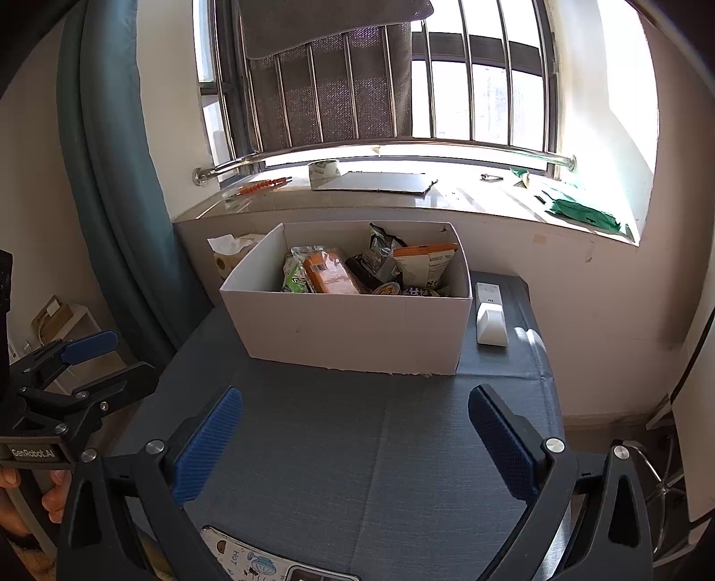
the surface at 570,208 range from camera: 41.6 cm.
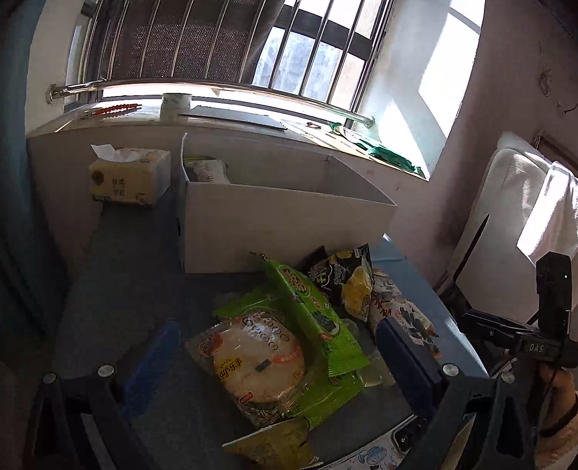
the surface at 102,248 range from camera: 24.9 cm.
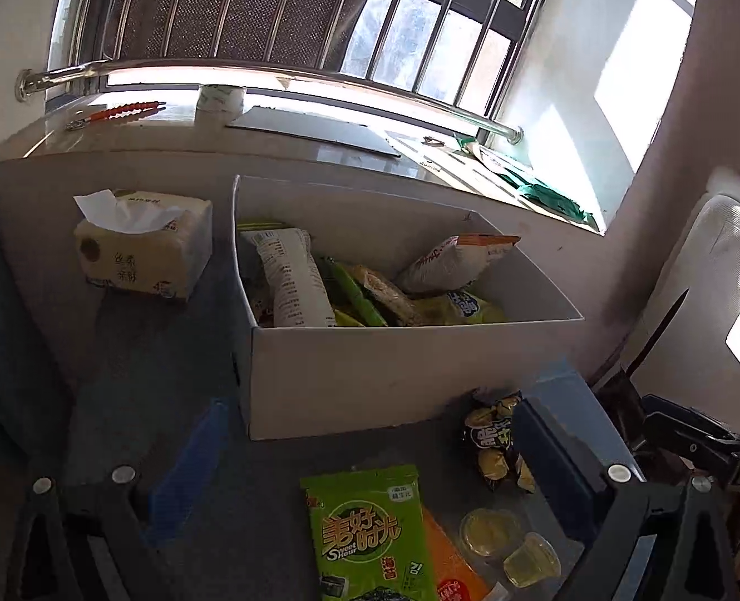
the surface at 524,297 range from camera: 34.1 cm.
